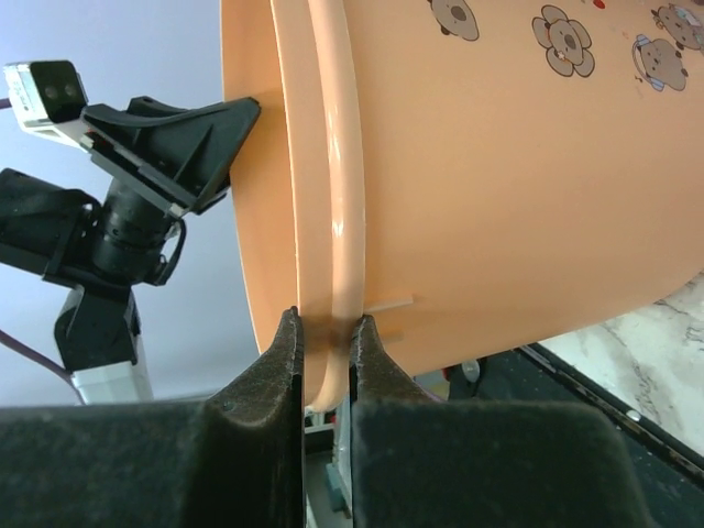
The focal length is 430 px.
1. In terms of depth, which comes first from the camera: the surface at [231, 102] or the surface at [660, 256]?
The surface at [660, 256]
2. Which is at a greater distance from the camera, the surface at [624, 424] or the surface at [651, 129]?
The surface at [624, 424]
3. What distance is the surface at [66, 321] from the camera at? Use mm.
361mm
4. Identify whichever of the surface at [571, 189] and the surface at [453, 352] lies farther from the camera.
The surface at [453, 352]
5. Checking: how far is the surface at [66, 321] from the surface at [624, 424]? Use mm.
448mm
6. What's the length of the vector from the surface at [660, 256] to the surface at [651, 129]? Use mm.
53mm
